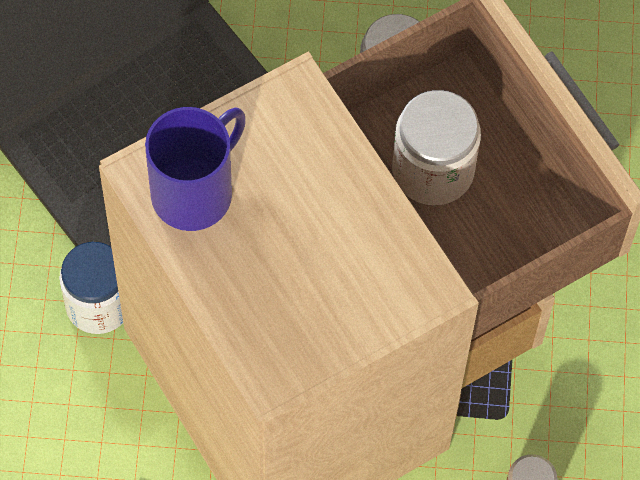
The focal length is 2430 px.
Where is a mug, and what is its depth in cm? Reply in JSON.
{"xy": [192, 157], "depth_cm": 241.2}
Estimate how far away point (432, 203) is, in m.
2.55
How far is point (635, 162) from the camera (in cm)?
291.5
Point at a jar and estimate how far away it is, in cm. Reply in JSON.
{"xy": [91, 288], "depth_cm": 272.5}
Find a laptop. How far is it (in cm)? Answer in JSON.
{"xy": [103, 89], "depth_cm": 292.7}
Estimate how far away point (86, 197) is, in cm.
287.1
